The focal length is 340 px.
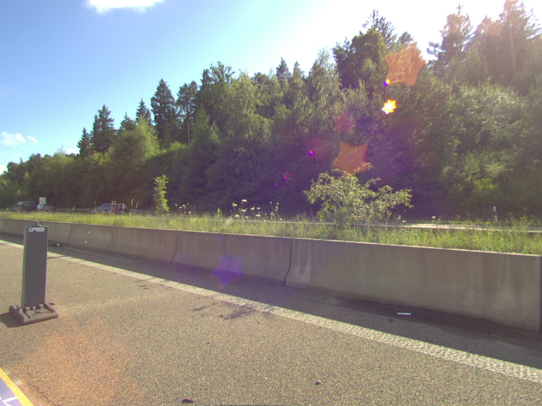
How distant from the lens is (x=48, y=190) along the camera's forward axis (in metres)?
72.1

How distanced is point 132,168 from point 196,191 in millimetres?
15337

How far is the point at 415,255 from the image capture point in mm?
4868

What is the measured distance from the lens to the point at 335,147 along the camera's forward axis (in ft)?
91.9

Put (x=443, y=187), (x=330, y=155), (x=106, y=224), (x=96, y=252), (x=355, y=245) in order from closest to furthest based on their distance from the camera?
(x=355, y=245)
(x=96, y=252)
(x=106, y=224)
(x=443, y=187)
(x=330, y=155)

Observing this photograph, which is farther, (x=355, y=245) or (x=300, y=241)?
(x=300, y=241)

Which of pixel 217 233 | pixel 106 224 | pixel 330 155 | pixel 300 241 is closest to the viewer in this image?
pixel 300 241

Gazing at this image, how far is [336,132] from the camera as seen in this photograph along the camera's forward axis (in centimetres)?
2959

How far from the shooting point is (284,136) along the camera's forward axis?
1224 inches

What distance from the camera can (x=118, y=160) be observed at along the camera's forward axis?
2032 inches

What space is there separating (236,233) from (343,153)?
2335 cm

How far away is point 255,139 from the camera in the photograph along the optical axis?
40.1 m

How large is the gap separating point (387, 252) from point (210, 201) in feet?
120

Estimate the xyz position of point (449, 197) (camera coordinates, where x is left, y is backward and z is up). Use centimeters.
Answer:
(-1286, -2534, 40)

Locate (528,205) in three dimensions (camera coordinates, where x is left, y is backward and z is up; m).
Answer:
(-15.62, -21.55, -0.17)

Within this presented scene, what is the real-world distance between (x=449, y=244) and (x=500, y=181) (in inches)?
926

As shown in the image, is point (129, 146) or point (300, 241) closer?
point (300, 241)

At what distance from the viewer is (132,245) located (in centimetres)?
956

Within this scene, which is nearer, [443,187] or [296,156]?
[443,187]

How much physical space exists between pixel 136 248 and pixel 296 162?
77.9ft

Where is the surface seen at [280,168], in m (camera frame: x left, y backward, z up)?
(-0.98, -34.34, 3.38)

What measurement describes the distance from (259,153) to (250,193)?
5.49 m

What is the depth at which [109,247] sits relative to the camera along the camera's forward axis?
10333 mm
